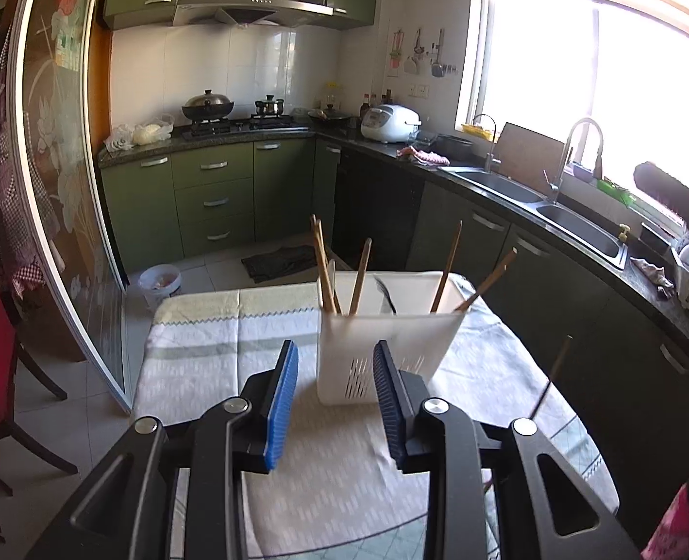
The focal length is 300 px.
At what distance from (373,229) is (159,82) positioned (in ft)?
5.550

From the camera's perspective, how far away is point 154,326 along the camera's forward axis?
40.1cm

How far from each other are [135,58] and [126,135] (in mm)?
611

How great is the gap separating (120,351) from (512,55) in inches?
97.43

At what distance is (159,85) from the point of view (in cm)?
135.8

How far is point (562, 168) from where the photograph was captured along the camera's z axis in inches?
37.36

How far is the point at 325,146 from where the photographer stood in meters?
1.612

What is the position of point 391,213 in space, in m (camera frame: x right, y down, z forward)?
(0.214, -0.301, 1.333)

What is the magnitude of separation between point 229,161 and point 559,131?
175.8 centimetres

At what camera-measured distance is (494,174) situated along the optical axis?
1247 millimetres

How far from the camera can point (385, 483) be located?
10.45 inches

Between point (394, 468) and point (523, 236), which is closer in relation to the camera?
point (394, 468)

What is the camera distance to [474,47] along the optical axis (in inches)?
47.49

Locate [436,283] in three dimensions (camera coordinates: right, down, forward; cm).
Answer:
(10.0, 0.4, 31.5)

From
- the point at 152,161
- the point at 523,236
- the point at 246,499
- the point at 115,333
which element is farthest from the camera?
the point at 152,161

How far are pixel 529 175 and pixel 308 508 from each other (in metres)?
1.470

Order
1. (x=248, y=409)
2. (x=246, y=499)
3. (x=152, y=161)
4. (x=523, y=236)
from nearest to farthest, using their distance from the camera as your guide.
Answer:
(x=248, y=409), (x=246, y=499), (x=523, y=236), (x=152, y=161)

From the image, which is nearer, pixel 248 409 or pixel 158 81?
pixel 248 409

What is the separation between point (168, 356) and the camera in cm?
36.3

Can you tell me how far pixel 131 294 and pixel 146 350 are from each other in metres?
1.427

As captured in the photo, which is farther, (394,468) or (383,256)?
(383,256)

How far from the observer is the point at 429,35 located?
1.327 m

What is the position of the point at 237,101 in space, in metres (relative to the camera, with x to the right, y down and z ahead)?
(-0.743, -1.256, 1.739)
